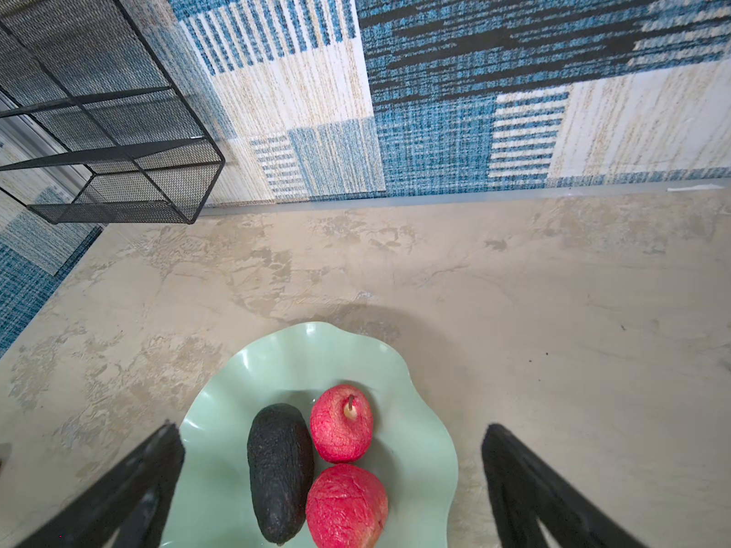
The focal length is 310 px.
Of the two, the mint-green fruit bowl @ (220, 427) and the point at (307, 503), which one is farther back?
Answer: The mint-green fruit bowl @ (220, 427).
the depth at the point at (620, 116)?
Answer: 364 mm.
